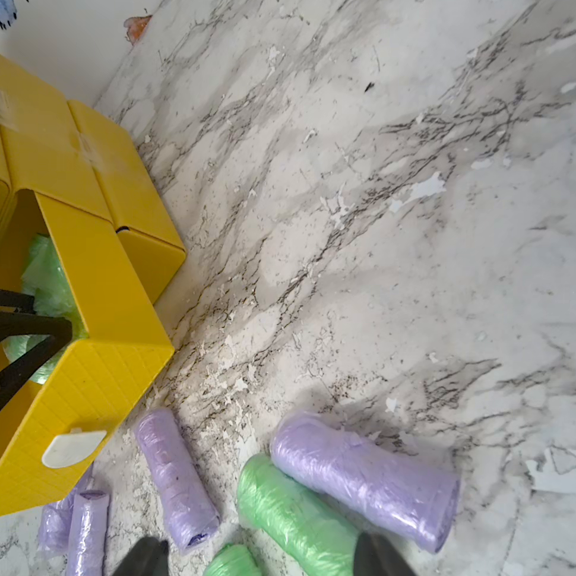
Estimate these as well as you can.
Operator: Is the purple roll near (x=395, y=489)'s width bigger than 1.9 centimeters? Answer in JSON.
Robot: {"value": true}
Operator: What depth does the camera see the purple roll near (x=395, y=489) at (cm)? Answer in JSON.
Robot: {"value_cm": 19.7}
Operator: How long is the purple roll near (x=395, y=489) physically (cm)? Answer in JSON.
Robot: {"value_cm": 10.3}
